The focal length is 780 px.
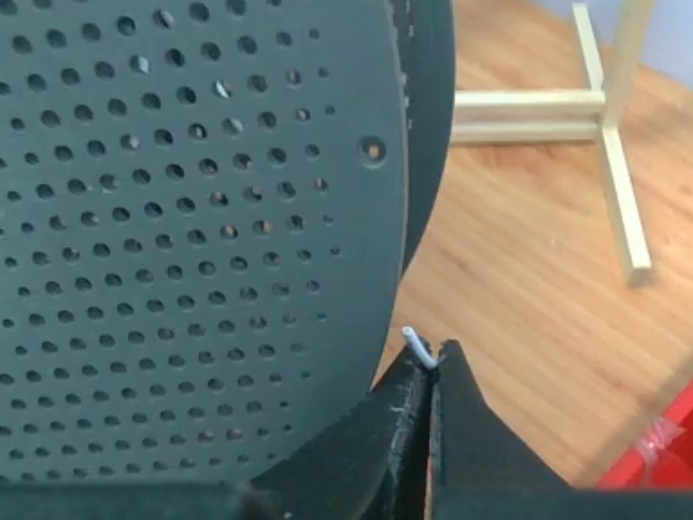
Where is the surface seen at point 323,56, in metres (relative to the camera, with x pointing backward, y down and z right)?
(-0.097, -0.025, -0.002)

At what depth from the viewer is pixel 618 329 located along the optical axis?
0.478 m

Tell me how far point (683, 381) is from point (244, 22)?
0.430 metres

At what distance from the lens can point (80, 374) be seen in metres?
0.126

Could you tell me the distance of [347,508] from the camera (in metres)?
0.074

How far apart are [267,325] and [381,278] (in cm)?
1.9

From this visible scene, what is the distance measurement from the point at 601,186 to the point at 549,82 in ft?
0.379

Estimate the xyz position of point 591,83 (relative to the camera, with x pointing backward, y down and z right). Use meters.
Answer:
(-0.582, -0.137, 0.191)

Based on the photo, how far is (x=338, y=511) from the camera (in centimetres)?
7.2

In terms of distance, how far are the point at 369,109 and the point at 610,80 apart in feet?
1.558

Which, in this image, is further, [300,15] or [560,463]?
[560,463]

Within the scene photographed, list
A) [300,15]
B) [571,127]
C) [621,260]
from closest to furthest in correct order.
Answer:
[300,15] → [621,260] → [571,127]

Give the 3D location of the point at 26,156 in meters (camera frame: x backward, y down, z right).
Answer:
(-0.111, -0.014, -0.042)

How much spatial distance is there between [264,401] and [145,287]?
0.081 ft

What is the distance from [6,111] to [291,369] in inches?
2.04

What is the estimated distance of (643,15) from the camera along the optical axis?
0.473 meters

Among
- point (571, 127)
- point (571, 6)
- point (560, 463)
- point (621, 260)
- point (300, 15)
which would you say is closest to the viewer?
point (300, 15)

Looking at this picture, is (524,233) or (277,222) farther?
(524,233)

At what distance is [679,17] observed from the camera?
0.572m

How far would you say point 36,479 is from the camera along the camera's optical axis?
0.138 m

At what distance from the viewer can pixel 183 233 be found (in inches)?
4.41

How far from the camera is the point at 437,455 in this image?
0.091 meters

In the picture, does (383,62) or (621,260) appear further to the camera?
(621,260)
